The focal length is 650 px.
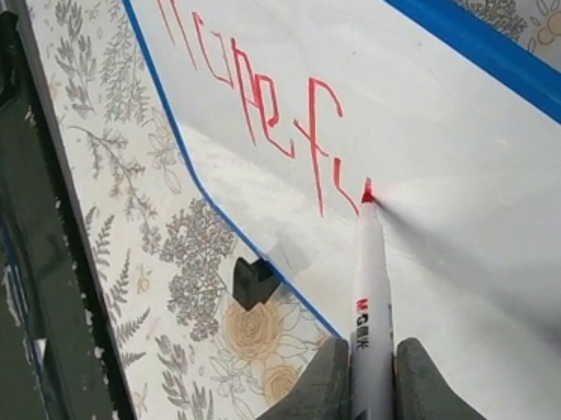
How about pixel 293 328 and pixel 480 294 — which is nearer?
pixel 480 294

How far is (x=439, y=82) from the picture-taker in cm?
13.1

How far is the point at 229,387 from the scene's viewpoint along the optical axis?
14.85 inches

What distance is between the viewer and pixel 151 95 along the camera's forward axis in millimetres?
451

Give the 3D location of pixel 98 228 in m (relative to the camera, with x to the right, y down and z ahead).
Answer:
(-0.121, 0.014, 0.463)

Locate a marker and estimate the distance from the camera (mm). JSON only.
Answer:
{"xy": [371, 280], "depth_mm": 155}

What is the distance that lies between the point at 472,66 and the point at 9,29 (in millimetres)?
508

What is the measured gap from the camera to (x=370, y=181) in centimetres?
18.6

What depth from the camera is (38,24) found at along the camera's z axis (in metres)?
0.534

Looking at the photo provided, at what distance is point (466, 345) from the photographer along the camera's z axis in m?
0.197

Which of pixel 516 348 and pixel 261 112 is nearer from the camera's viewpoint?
pixel 516 348

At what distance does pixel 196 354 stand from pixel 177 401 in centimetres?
3.3

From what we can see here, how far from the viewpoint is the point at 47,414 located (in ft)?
1.528

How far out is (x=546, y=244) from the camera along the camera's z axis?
131 mm

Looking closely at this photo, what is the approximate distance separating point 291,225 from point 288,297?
0.096 metres

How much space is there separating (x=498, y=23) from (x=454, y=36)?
8.40 inches

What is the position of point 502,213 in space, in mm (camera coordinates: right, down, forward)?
(49, 1, 138)
